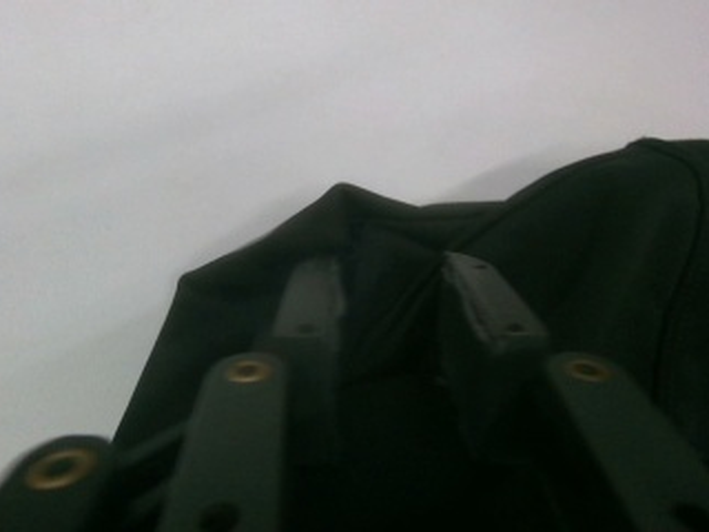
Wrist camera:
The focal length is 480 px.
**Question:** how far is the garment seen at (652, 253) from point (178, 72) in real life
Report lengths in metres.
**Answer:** ~0.143 m.

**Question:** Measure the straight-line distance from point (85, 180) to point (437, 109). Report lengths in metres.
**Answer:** ~0.107 m.

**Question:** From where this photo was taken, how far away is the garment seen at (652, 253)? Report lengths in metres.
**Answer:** ~0.128 m.

